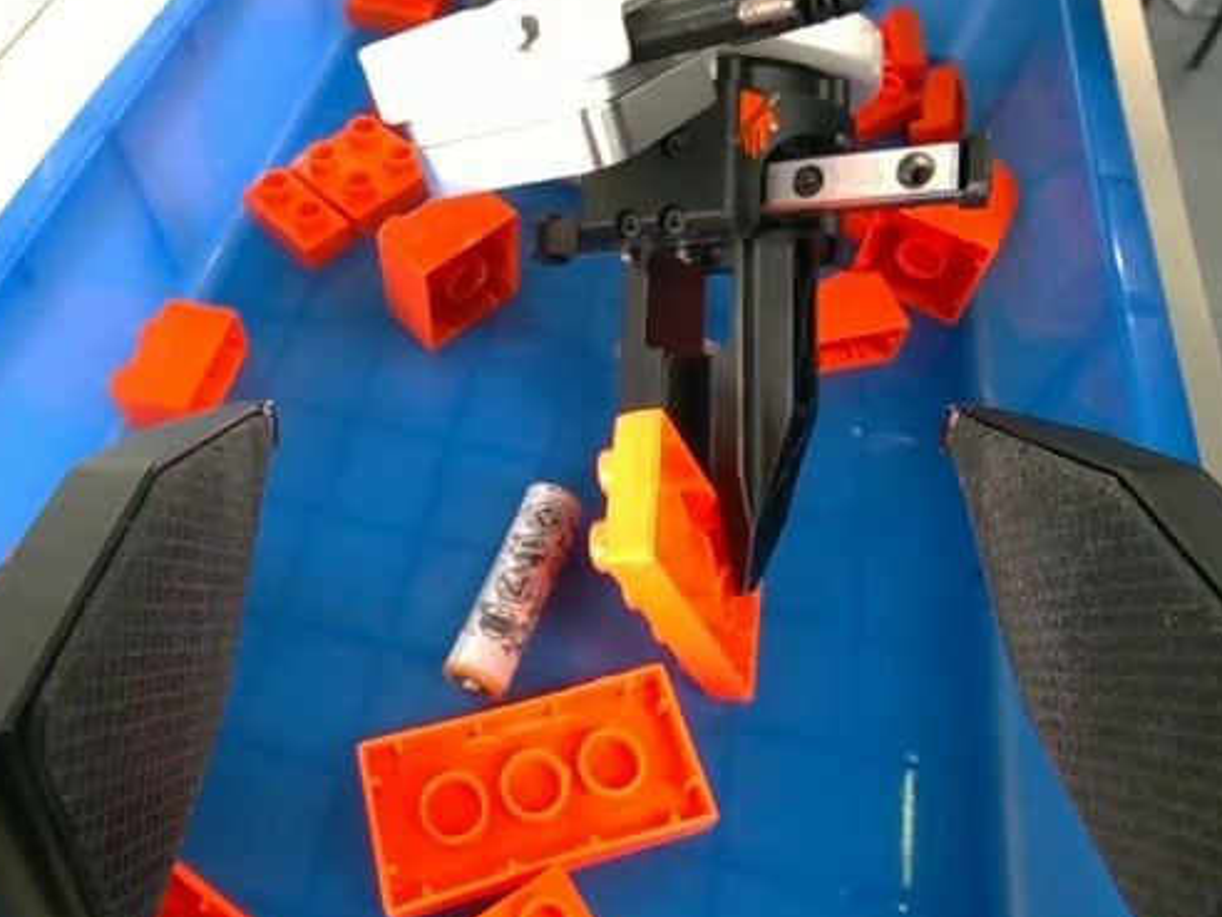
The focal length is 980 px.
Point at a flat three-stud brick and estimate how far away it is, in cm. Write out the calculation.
Location: (537, 786)
Edge pixels: (372, 836), (690, 739)
Span in pixels = √((690 - 372)² + (836 - 739)²) = 332 px
True span ≈ 5.7 cm
Distance from the camera = focal length · true span / span in pixels = 980 · 5.7 / 332 = 16.8 cm
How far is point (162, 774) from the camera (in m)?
0.070
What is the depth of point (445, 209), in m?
0.236
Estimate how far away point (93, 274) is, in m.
0.210
